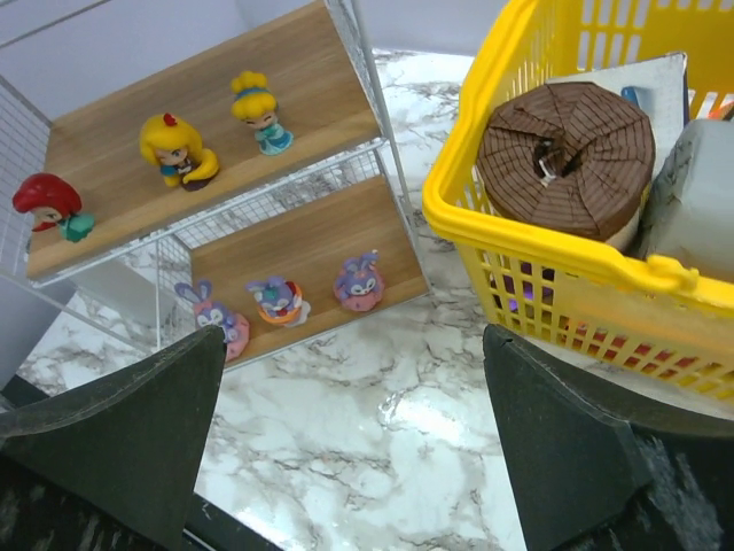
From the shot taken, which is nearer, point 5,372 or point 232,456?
point 232,456

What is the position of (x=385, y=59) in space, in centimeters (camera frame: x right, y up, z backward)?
(2.6, 36.3, -74.5)

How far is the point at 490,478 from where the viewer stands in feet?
1.379

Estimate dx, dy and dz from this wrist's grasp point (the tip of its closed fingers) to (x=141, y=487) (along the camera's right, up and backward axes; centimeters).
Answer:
(-4.3, -2.5, 5.3)

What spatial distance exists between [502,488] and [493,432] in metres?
0.050

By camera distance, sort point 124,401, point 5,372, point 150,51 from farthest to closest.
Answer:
point 150,51 > point 5,372 > point 124,401

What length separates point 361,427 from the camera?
47.2 centimetres

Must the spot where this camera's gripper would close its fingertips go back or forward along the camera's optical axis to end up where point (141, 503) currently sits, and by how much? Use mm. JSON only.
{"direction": "back", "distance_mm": 53}

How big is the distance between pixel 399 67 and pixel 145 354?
0.575m

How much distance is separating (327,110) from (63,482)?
1.004 ft

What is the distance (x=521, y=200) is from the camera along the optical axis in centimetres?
30.8

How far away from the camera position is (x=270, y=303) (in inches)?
18.76

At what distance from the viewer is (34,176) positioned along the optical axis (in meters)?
0.312

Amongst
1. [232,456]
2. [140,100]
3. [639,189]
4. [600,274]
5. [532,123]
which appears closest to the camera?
[600,274]

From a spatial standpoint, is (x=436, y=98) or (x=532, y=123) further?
(x=436, y=98)

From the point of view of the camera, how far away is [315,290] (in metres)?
0.548

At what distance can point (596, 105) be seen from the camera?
0.294 metres

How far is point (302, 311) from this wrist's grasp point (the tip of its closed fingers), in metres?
0.382

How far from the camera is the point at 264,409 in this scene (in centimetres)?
50.7

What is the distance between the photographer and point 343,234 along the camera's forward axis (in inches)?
22.76

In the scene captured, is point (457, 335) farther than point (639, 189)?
Yes

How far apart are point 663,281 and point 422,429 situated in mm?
291

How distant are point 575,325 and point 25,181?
42.7 centimetres

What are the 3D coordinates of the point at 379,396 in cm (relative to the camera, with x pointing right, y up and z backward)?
(1.0, -12.7, -48.2)

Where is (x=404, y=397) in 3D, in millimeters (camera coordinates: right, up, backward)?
(36, -126, -475)

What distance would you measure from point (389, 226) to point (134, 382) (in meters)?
0.483

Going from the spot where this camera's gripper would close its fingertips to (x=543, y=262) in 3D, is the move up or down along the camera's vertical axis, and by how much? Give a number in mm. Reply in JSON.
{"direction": "up", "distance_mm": 29}
